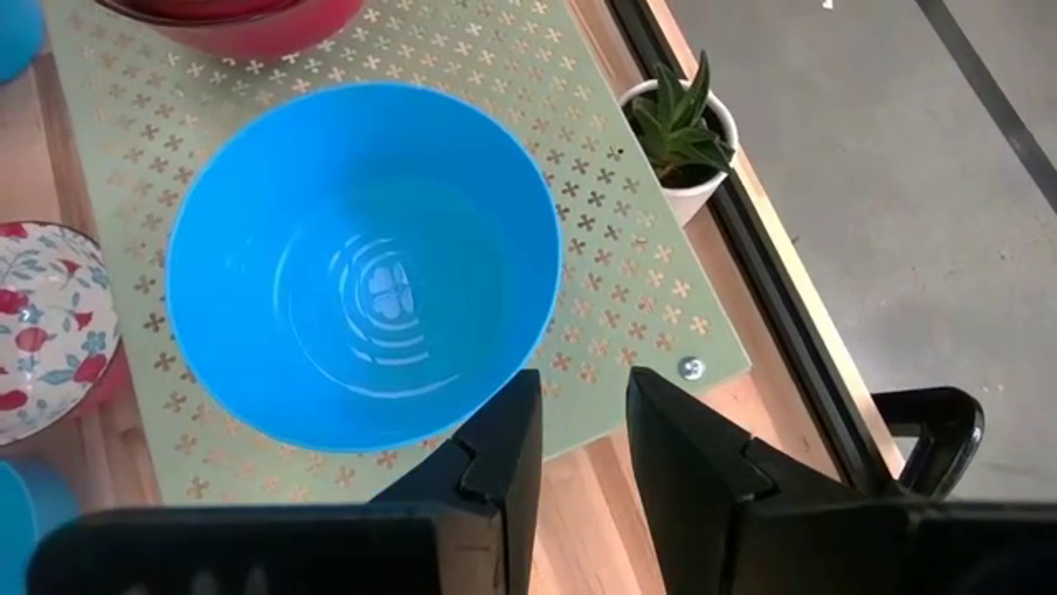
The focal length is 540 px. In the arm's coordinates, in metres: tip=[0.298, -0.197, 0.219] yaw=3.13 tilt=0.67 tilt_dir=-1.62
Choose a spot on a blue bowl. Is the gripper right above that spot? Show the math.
Blue bowl: at (365, 266)
Where the gripper would land: (560, 428)
Gap right in the picture ≈ -0.076 m
Gap up in the picture ≈ 0.060 m
Picture right, in the arm's axes = (cos(yaw), sin(yaw)) = (cos(3.13), sin(3.13)) = (-1.000, 0.012)
Picture up, in the arm's axes = (-sin(yaw), cos(yaw)) = (-0.012, -1.000)
Move = gap right * picture right + gap up * picture up = -0.076 * (-1.000, 0.012) + 0.060 * (-0.012, -1.000) = (0.075, -0.061) m
Target = tip + move = (0.298, -0.197) + (0.075, -0.061) = (0.373, -0.258) m
Length of the move = sqrt(0.075^2 + (-0.061)^2) = 0.097 m
Lined up (within 0.02 m)? 0.097 >= 0.02, so no
